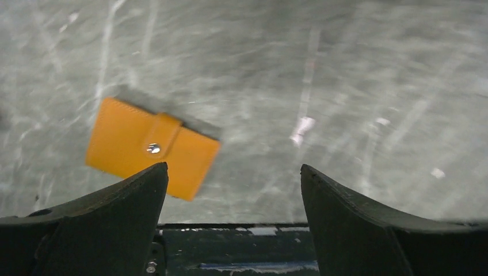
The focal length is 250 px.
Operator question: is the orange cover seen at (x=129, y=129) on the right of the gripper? No
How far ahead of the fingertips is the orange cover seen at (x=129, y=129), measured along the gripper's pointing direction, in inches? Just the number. 2.3
